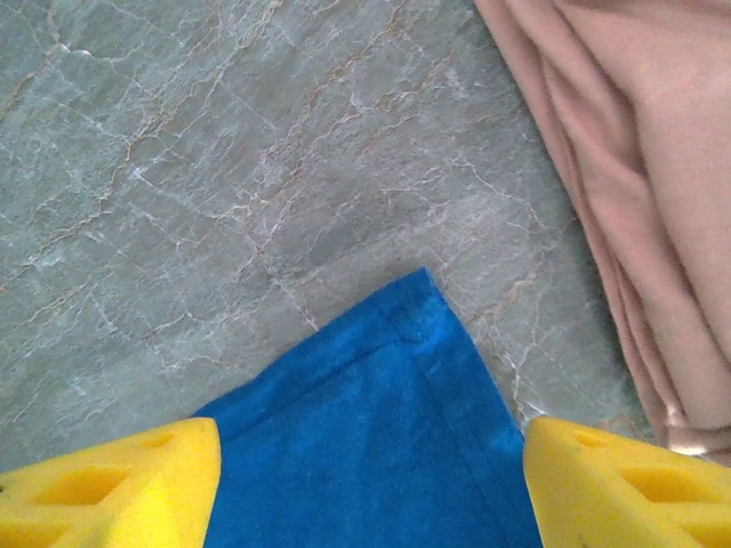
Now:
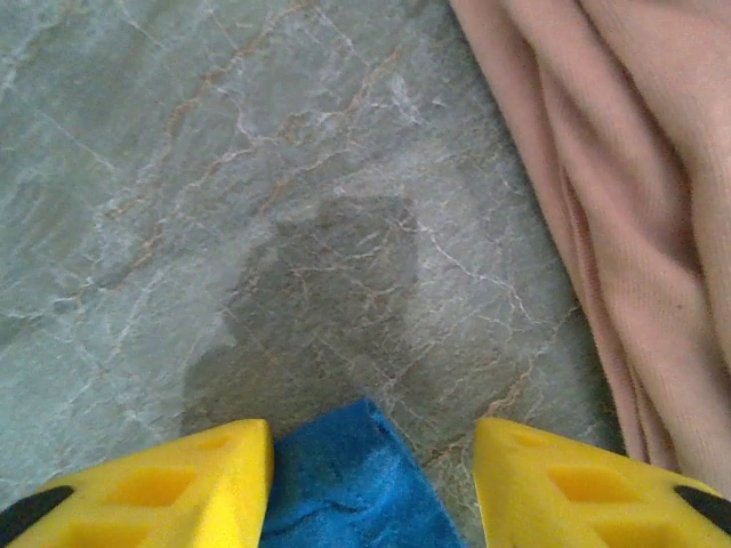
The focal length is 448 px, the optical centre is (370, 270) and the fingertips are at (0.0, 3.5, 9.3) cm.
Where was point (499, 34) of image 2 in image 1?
[516, 39]
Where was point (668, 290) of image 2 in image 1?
[625, 187]
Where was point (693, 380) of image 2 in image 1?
[654, 253]
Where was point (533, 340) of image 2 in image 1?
[544, 240]
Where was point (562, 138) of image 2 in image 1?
[556, 97]
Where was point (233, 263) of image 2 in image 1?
[344, 185]
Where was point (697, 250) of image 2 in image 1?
[643, 159]
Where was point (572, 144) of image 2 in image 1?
[562, 100]
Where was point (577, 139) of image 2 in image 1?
[565, 97]
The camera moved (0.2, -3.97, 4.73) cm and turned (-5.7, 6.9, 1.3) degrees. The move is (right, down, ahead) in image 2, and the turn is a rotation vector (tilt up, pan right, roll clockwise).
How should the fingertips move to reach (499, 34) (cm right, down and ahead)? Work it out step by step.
Same point in image 1: (516, 39)
Lens distortion: small
Corrected for the turn = (516, 39) rotated by (5.7, -6.9, -1.3) degrees = (459, -15)
Disparity in y = -15 - 34 = -49 px
Pixels from centre = -15 - 270 = -285 px
Depth = (focal length * move down - pixels from centre * move ahead) / disparity = (448 * (-3.97) - (-285) * 4.73) / (-49) = (-1778.56 - (-1348.05)) / (-49) = -430.51 / (-49) = 8.8 cm
Right of the camera = (x - centre x) * depth / focal length = (499 - 370) * 8.8 / 448 = 2.5 cm
Down from the camera = (y - centre y) * depth / focal length = (34 - 270) * 8.8 / 448 = -4.6 cm
Offset = (right, down, depth) - fingertips = (2.5, -4.6, 8.8) - (0.0, 3.5, 9.3) = (2.5, -8.1, -0.5) cm
Would the fingertips close on that exact spot? no
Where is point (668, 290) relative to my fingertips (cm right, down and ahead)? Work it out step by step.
Same point in image 1: (625, 187)
Lens distortion: small
Corrected for the turn = (625, 187) rotated by (5.7, -6.9, -1.3) degrees = (560, 141)
Disparity in y = 141 - 290 = -149 px
Pixels from centre = 141 - 270 = -129 px
Depth = (focal length * move down - pixels from centre * move ahead) / disparity = (448 * (-3.97) - (-129) * 4.73) / (-149) = (-1778.56 - (-610.17)) / (-149) = -1168.39 / (-149) = 7.8 cm
Right of the camera = (x - centre x) * depth / focal length = (668 - 370) * 7.8 / 448 = 5.2 cm
Down from the camera = (y - centre y) * depth / focal length = (290 - 270) * 7.8 / 448 = 0.3 cm
Offset = (right, down, depth) - fingertips = (5.2, 0.3, 7.8) - (0.0, 3.5, 9.3) = (5.2, -3.2, -1.5) cm
Would the fingertips close on that exact spot? no
